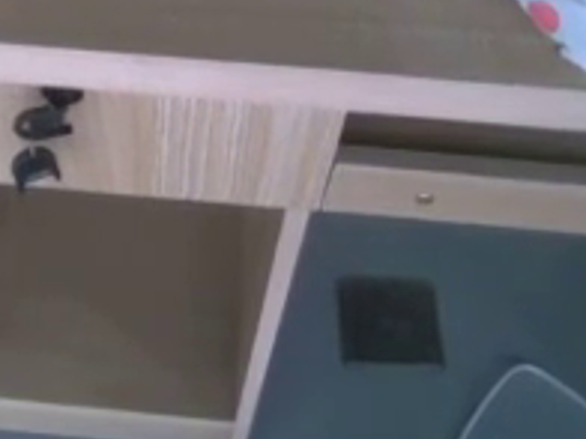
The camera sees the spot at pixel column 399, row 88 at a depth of 474 mm.
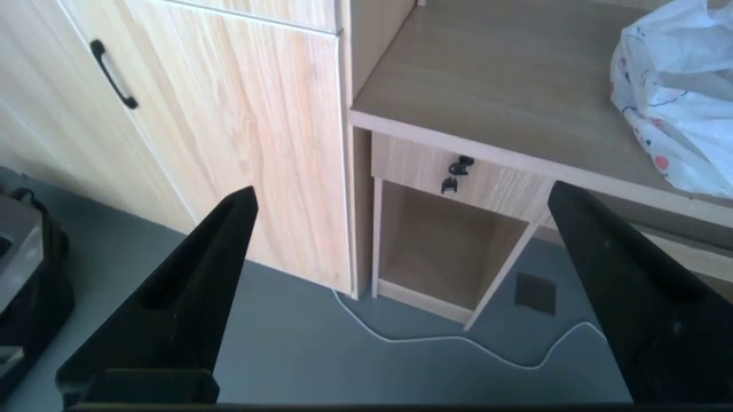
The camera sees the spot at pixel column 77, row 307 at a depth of 1094 mm.
